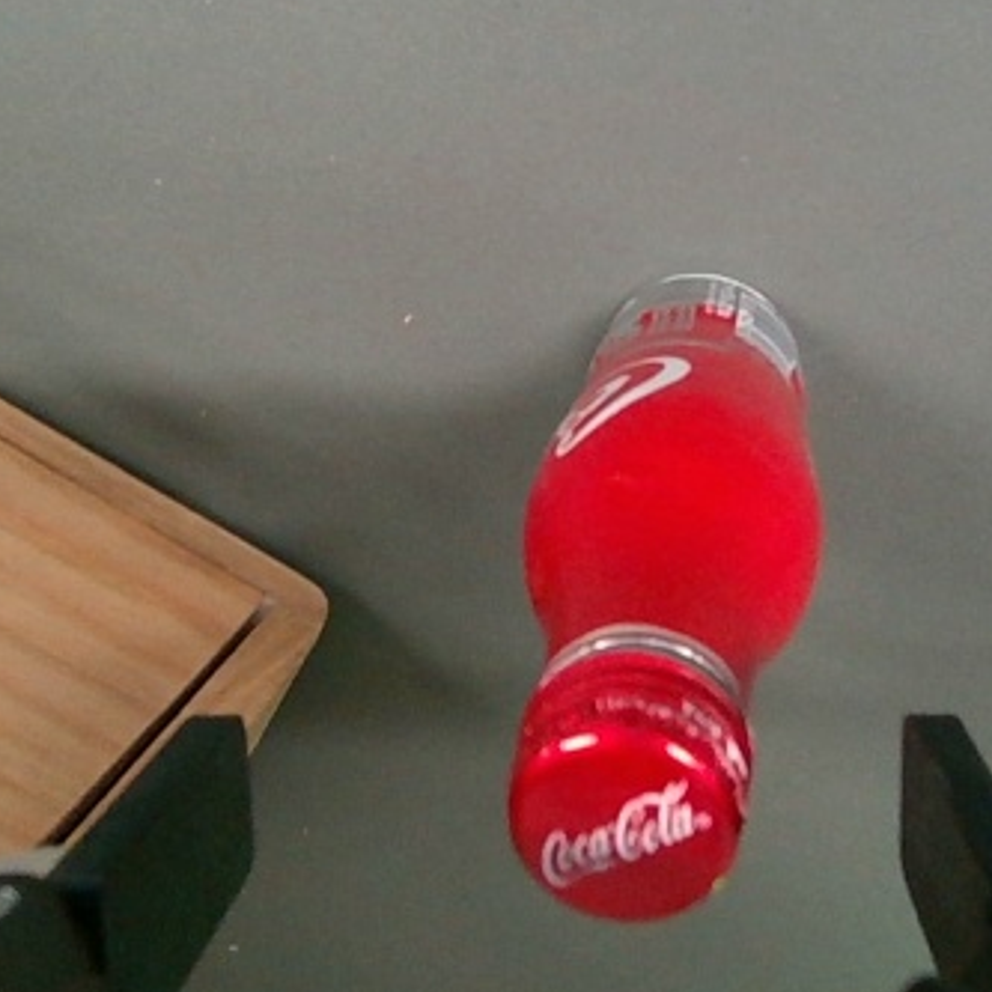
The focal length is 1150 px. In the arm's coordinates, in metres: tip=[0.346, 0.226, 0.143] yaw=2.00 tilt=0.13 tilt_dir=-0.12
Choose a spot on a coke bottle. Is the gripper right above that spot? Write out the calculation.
Coke bottle: at (674, 493)
Where the gripper would land: (561, 741)
Offset right in the image ≈ 0.014 m
Offset up in the image ≈ 0.022 m
Image right, in the arm's axes = (cos(yaw), sin(yaw)) = (cos(2.00), sin(2.00)) = (-0.416, 0.909)
Image up, in the arm's axes = (-sin(yaw), cos(yaw)) = (-0.909, -0.416)
Move = offset right · image right + offset up · image up = 0.014 · (-0.416, 0.909) + 0.022 · (-0.909, -0.416) = (-0.026, 0.004) m
Target = tip + move = (0.346, 0.226) + (-0.026, 0.004) = (0.320, 0.230) m
Distance to move = √((-0.026)² + 0.004²) = 0.026 m
Lined up (within 0.02 m)? 0.026 ≥ 0.02, so no
